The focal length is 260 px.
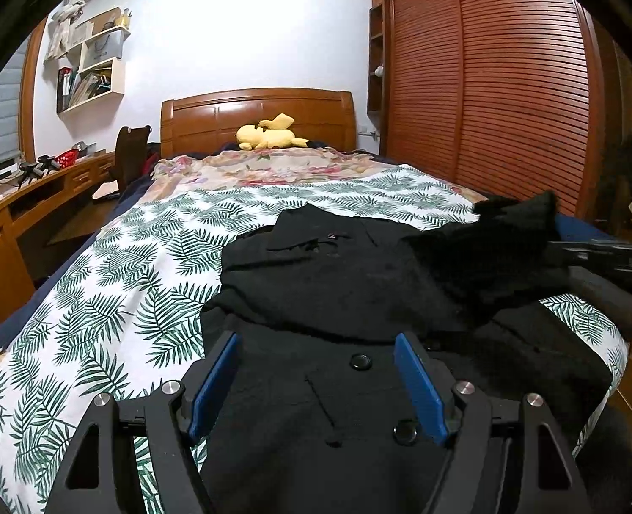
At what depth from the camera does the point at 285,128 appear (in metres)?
1.56

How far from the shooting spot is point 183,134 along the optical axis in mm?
1470

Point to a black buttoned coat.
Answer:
(325, 291)

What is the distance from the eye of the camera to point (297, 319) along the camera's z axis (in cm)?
29.9

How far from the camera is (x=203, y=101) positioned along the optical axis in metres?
1.45

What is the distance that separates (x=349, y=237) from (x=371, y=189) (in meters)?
0.41

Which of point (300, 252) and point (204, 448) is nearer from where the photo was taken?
point (204, 448)

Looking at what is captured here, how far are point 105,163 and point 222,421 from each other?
6.084 feet

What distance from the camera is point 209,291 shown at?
0.36 m

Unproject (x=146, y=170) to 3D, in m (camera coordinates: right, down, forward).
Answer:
(-0.941, -0.496, 1.185)

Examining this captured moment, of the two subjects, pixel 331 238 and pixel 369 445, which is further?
pixel 331 238

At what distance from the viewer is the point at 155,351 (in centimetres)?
25.3

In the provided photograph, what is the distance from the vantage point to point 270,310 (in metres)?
0.31

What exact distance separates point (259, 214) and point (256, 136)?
1036mm

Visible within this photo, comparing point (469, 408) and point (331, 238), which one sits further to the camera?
point (331, 238)

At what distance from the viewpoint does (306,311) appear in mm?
313

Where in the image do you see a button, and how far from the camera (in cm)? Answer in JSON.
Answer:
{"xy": [361, 361], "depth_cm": 25.6}

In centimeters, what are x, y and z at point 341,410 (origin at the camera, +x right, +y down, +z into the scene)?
(2.3, 13.6, 20.5)

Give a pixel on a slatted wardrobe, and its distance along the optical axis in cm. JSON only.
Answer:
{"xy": [494, 92], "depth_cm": 71.5}

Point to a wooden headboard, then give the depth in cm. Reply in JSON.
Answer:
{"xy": [257, 113], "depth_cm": 156.6}

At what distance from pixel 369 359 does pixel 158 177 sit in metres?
1.35

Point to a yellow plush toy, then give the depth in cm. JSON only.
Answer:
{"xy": [270, 134], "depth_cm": 149.7}

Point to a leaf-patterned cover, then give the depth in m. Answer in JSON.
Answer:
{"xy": [113, 291], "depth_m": 0.349}
